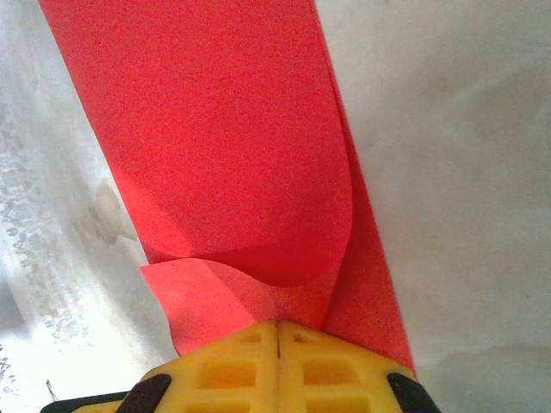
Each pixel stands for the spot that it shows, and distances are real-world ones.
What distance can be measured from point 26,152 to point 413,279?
0.246 metres

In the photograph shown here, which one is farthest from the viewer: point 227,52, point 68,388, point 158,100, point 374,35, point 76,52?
point 68,388

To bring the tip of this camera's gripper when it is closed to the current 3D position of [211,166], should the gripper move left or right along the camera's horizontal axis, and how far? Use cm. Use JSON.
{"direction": "left", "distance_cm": 1.8}

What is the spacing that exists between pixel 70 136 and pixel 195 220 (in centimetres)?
9.4

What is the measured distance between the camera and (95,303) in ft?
0.707

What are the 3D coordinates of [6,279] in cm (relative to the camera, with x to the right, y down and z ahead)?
(-43.3, 11.1, 53.9)

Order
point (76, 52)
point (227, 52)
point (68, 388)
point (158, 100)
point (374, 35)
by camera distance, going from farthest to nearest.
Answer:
point (68, 388), point (76, 52), point (158, 100), point (227, 52), point (374, 35)

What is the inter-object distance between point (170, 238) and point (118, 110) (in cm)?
4.7

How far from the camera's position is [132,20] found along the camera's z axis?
3.70 inches

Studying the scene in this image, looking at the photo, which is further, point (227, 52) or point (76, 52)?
point (76, 52)

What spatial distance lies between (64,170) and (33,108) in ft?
0.126

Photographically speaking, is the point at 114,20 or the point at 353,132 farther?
the point at 114,20

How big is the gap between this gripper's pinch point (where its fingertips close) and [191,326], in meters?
0.047

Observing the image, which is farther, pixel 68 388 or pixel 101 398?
pixel 68 388

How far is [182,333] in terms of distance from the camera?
0.135 m

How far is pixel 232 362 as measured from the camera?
0.070m

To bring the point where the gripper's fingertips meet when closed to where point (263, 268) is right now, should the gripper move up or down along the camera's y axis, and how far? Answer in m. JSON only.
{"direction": "up", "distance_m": 0.020}

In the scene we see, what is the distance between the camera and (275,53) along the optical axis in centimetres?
6.7

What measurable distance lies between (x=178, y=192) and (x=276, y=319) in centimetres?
4.8

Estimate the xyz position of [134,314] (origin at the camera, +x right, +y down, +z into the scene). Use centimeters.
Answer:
(-7.1, 5.3, 17.1)

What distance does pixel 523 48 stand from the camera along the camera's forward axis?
0.042 metres

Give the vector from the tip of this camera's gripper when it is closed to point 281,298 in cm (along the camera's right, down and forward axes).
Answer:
(0.1, -1.2, -0.6)

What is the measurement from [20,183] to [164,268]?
0.203m

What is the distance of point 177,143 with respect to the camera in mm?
97

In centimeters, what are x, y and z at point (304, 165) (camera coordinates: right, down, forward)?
(0.6, -0.9, 7.0)

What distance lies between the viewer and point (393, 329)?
6.8 cm

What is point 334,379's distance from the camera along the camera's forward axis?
0.235 feet
